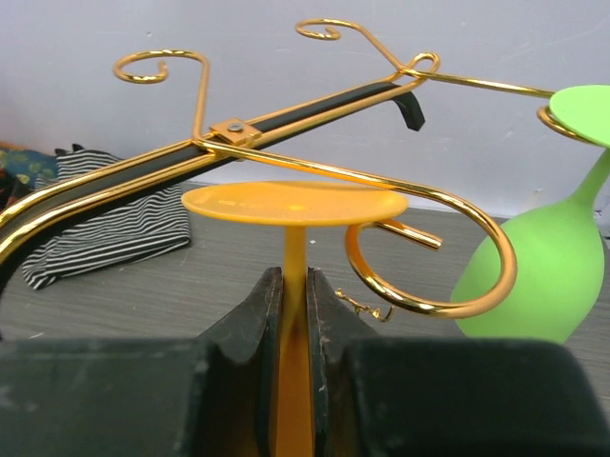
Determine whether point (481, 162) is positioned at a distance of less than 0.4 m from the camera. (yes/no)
no
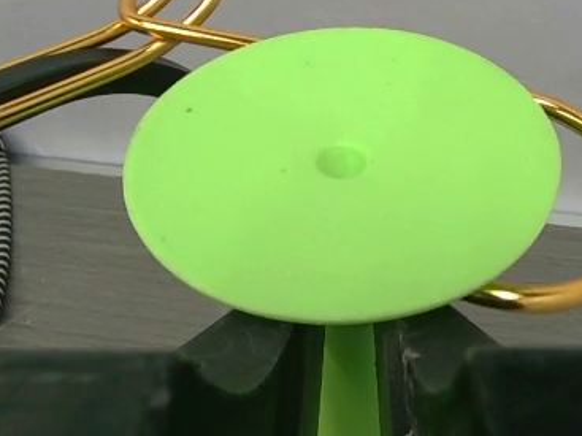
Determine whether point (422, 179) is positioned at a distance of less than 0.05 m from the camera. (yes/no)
no
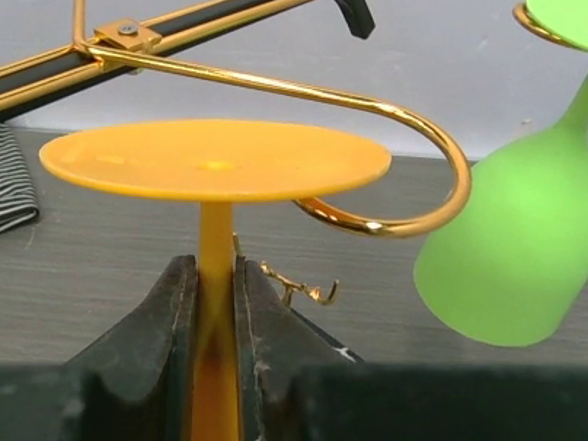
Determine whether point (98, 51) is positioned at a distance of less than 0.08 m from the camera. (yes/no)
no
